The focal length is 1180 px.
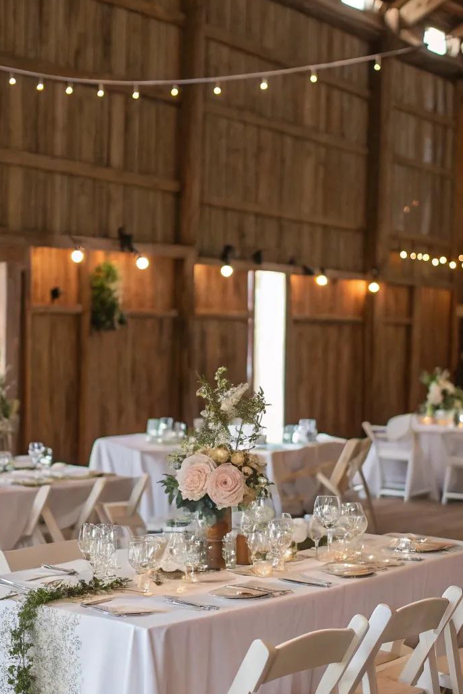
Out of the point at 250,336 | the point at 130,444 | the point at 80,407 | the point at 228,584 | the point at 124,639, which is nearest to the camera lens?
the point at 124,639

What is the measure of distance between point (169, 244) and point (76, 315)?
1601 millimetres

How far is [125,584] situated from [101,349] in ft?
24.4

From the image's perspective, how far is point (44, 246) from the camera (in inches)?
414

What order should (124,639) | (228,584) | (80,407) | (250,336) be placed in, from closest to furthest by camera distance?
(124,639) → (228,584) → (80,407) → (250,336)

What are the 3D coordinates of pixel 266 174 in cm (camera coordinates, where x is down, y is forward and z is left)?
(-196, 1354, -40)

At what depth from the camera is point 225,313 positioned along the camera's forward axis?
13.0 m

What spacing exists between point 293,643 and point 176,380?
9.16 metres

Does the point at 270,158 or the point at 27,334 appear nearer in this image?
the point at 27,334

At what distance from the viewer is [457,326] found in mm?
18067

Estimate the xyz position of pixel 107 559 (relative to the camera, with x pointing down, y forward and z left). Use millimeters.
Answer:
(698, 3862, 409)

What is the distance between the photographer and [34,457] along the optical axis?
24.2ft

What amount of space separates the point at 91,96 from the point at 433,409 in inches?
175

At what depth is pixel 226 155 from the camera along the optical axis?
12873mm

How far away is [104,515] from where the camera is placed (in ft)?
23.7

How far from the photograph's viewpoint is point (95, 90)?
11110mm

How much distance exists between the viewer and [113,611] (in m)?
3.49

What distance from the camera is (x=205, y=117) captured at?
12.5 m

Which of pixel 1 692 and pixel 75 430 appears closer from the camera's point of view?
pixel 1 692

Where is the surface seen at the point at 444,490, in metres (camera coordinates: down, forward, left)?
(1.36, 11.23, -2.03)

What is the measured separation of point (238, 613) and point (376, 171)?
12.4m

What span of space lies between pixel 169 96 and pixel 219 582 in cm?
864

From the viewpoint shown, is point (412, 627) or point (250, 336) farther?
point (250, 336)
